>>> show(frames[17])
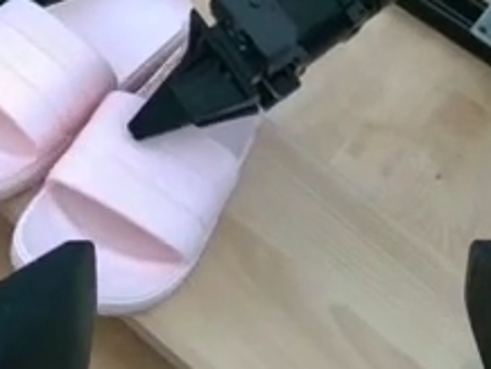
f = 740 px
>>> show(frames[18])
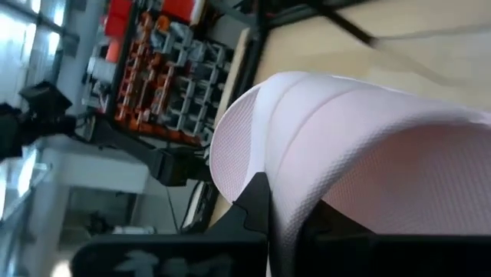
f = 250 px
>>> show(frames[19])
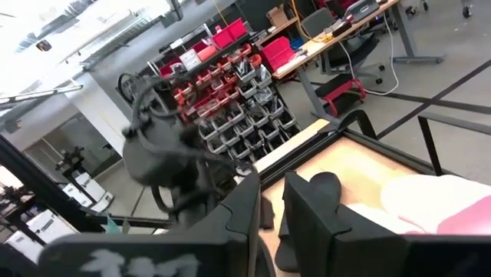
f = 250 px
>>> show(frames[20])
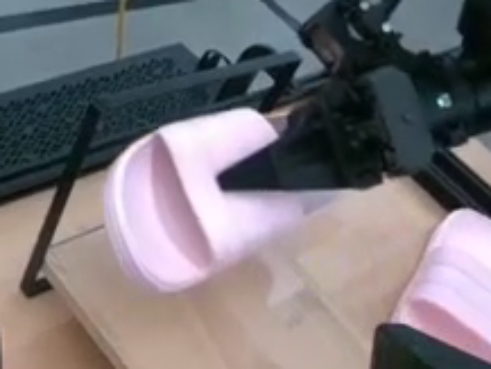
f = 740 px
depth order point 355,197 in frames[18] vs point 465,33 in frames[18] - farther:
point 465,33 in frames[18]
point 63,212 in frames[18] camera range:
462 centimeters
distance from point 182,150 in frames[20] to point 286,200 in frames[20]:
8 centimeters
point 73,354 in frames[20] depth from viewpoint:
51 centimeters
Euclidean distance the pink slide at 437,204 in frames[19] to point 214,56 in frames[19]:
209 centimeters
